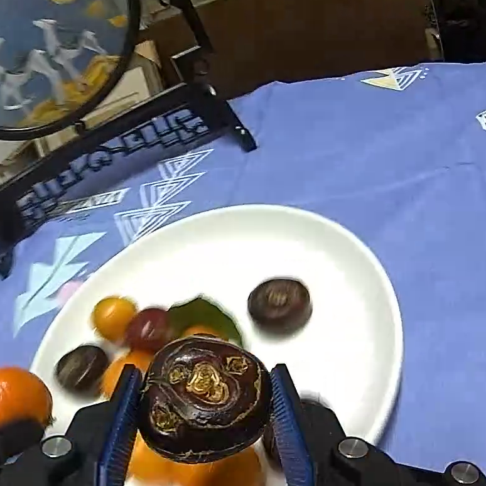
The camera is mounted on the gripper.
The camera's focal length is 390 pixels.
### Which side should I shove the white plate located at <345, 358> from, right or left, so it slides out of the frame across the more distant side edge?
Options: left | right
right

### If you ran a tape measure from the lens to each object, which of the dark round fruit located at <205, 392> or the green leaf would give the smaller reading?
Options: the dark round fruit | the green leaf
the dark round fruit

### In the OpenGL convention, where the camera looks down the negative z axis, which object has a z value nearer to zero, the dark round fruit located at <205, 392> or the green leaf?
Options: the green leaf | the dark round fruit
the dark round fruit

